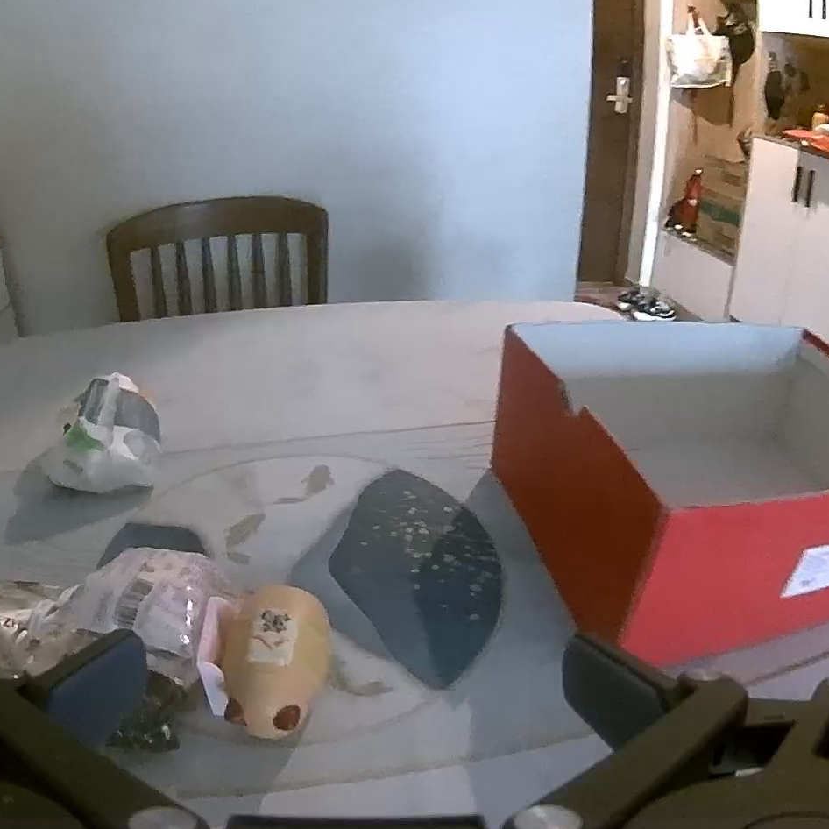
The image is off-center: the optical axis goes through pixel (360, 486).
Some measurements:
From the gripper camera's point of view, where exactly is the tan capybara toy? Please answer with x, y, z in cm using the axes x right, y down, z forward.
-3.4, 7.3, 27.2
